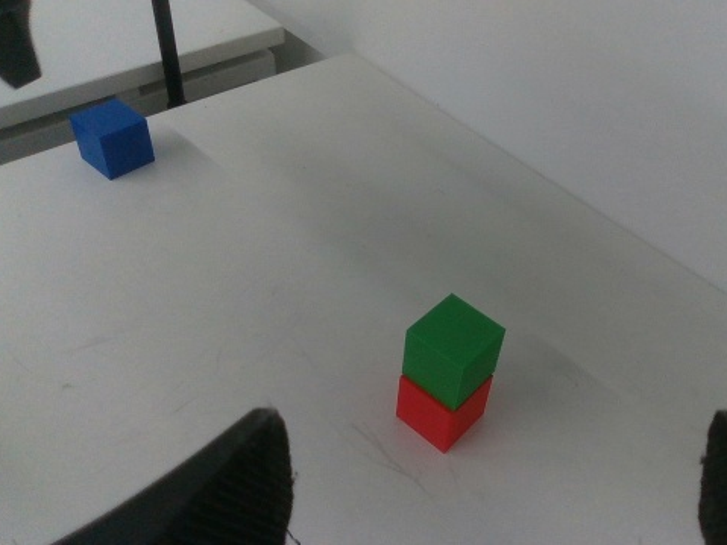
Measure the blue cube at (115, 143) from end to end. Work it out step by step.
Real span ~ 7.3 cm
Edge pixels: (101, 104), (127, 174)
Span in pixels = sqrt((127 - 101)**2 + (174 - 104)**2) = 75 px
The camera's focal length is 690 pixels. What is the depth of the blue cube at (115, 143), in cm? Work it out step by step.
Distance = focal length * real span / span in pixels = 690 * 7.3 / 75 = 67.2 cm
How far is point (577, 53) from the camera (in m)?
0.692
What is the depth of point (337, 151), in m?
0.778
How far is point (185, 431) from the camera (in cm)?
52.3
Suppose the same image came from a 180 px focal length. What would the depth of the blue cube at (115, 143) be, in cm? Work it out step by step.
Distance = focal length * real span / span in pixels = 180 * 7.3 / 75 = 17.5 cm
